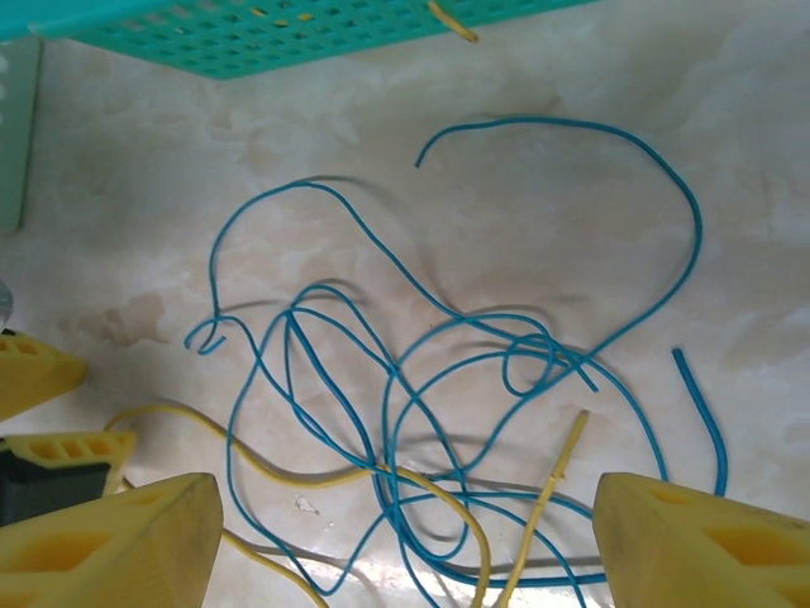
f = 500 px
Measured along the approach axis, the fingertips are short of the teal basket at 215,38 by 14.2cm.
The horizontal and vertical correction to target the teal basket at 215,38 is 7.1cm left and 8.3cm up.
